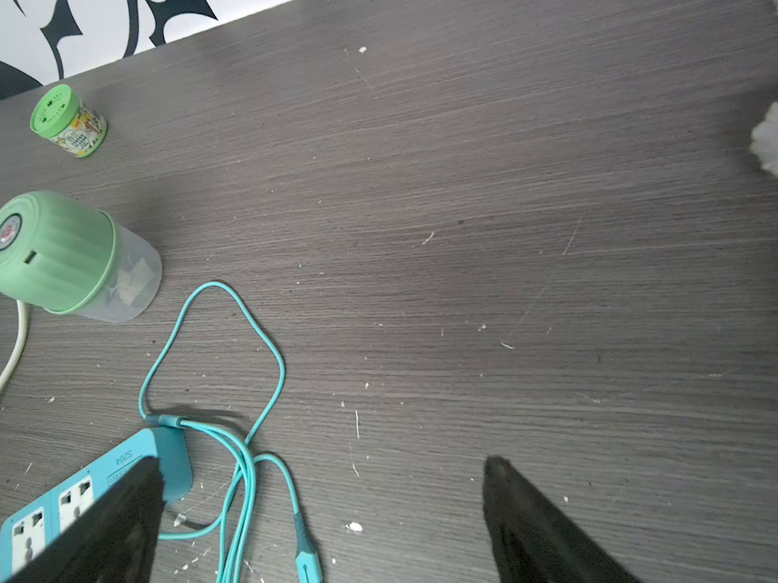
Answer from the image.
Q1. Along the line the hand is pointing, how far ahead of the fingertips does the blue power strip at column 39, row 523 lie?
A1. It's 96 millimetres.

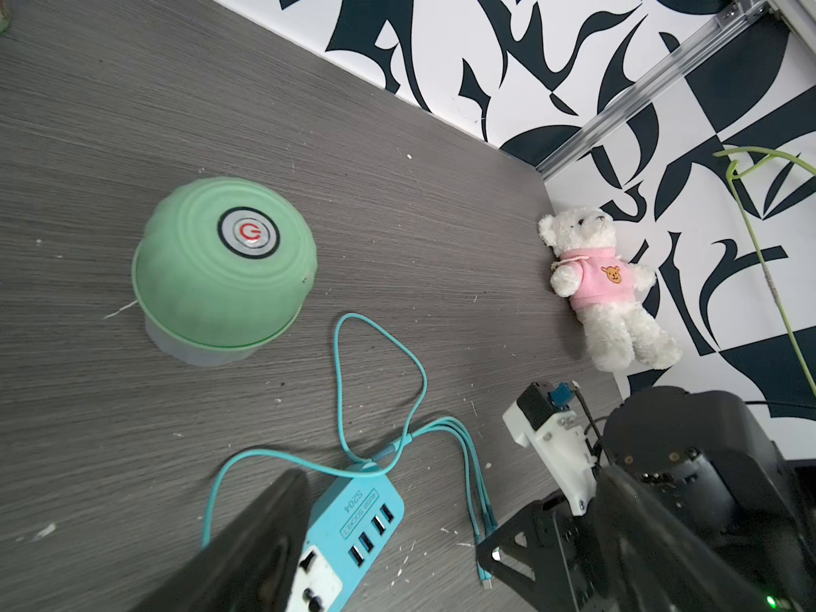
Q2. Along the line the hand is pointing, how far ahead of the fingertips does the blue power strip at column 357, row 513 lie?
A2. It's 89 millimetres.

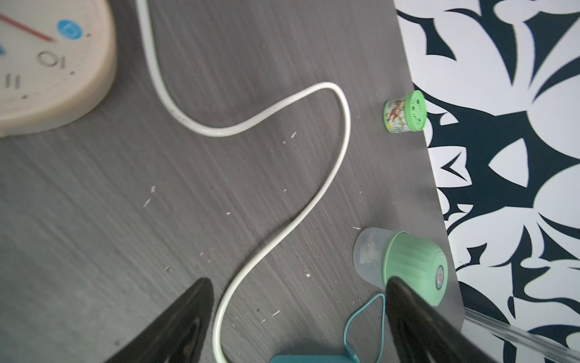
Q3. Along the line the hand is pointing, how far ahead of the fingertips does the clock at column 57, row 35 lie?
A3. It's 73 millimetres.

